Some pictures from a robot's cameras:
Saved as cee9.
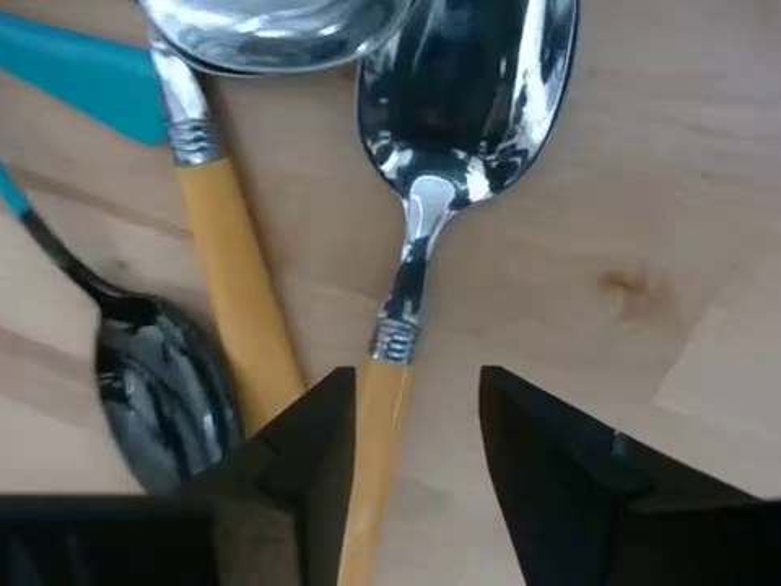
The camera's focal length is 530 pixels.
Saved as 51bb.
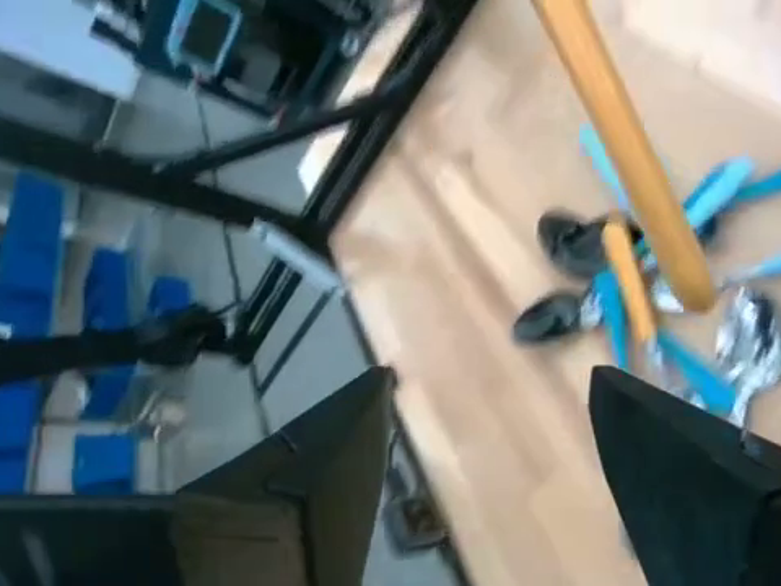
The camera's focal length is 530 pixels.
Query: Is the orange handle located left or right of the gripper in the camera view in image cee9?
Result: left
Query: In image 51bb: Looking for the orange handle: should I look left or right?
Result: right
